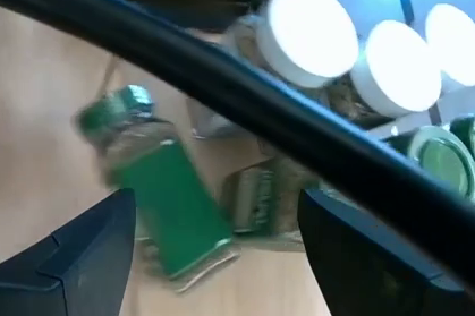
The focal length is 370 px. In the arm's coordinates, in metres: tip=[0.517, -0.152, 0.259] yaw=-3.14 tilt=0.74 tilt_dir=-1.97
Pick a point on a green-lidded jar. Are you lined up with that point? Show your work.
Green-lidded jar: pixel (157, 190)
Where the gripper would land, going straight down: (152, 223)
Gap right in the picture ≈ 0.002 m
Gap up in the picture ≈ 0.016 m
Picture right, in the arm's axes = (cos(yaw), sin(yaw)) = (cos(-3.14), sin(-3.14)) = (-1.000, -0.002)
Picture up, in the arm's axes = (-sin(yaw), cos(yaw)) = (0.002, -1.000)
Move = gap right * picture right + gap up * picture up = 0.002 * (-1.000, -0.002) + 0.016 * (0.002, -1.000) = (-0.002, -0.016) m
New position = tip + move = (0.517, -0.152) + (-0.002, -0.016) = (0.515, -0.168) m
Length of the move = sqrt((-0.002)^2 + (-0.016)^2) = 0.016 m
Lined up (within 0.02 m)? 0.016 < 0.02, so yes
